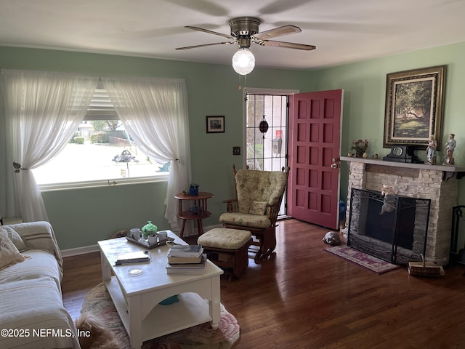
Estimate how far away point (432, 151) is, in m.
3.74
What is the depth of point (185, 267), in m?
2.47
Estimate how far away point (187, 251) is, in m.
2.56
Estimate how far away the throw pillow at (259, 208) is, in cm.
423.4
